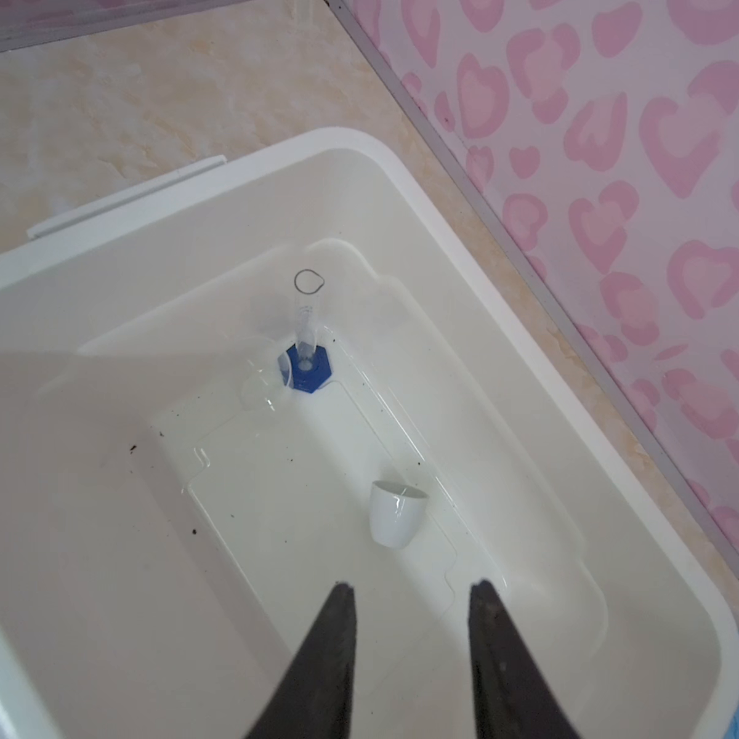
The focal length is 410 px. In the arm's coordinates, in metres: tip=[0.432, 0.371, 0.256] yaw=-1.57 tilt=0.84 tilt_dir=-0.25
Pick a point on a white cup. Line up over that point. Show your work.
White cup: pixel (398, 504)
Going straight down, the gripper lands at: (319, 551)
Gap right in the image ≈ 0.057 m
Gap up in the image ≈ 0.032 m
Image right, in the arm's axes = (cos(yaw), sin(yaw)) = (cos(-1.57), sin(-1.57)) = (0.001, -1.000)
Image up, in the arm's axes = (-sin(yaw), cos(yaw)) = (1.000, 0.001)
Move = gap right · image right + gap up · image up = 0.057 · (0.001, -1.000) + 0.032 · (1.000, 0.001) = (0.032, -0.057) m
Target = tip + move = (0.432, 0.371) + (0.032, -0.057) = (0.464, 0.314) m
Length of the move = √(0.032² + (-0.057)²) = 0.065 m
Lined up to begin with (within 0.02 m)? 0.065 ≥ 0.02, so no
